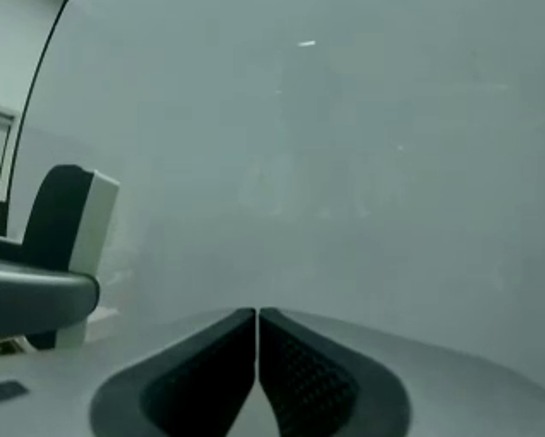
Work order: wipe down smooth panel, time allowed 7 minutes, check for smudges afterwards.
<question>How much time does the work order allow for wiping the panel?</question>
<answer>7 minutes</answer>
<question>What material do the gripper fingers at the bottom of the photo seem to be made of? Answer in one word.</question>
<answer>Plastic</answer>
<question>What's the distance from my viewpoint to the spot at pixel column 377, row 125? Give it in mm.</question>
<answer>Approximately 202mm.</answer>
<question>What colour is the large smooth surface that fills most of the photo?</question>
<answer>Pale greyish white</answer>
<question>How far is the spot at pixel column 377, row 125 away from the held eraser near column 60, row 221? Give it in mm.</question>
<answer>Roughly 238mm in a straight line.</answer>
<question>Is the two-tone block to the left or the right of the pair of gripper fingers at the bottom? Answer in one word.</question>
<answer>Left</answer>
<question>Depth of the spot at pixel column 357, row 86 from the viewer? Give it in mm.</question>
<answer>I'd estimate 207mm.</answer>
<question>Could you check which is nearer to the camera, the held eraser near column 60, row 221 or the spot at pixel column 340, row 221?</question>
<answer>Looks like the held eraser near column 60, row 221.</answer>
